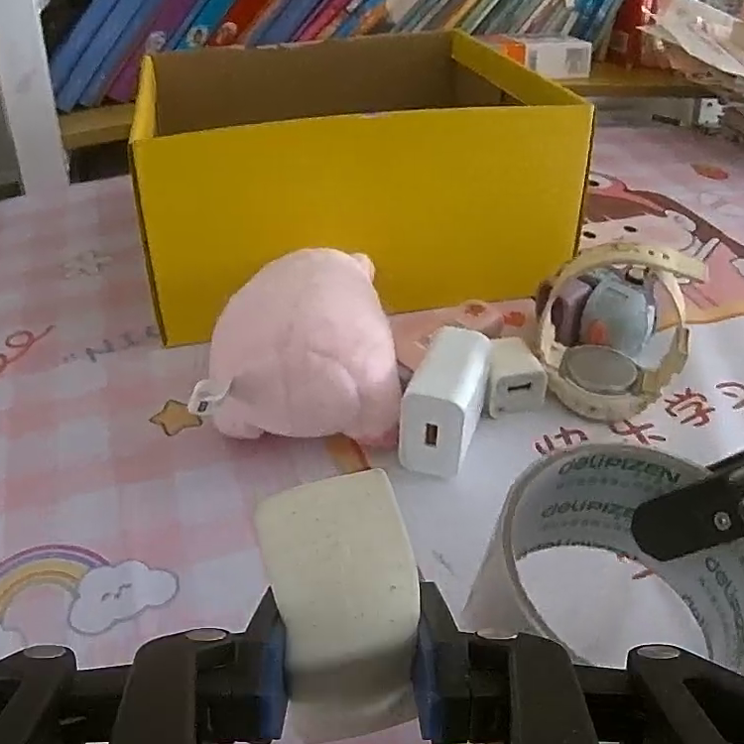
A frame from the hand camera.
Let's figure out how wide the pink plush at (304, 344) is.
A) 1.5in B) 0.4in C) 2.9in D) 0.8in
C
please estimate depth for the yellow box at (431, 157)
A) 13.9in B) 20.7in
A
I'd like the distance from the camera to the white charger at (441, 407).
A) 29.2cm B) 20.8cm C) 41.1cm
A
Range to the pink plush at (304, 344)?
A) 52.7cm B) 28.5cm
B
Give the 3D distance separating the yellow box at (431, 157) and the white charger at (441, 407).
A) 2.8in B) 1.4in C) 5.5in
C
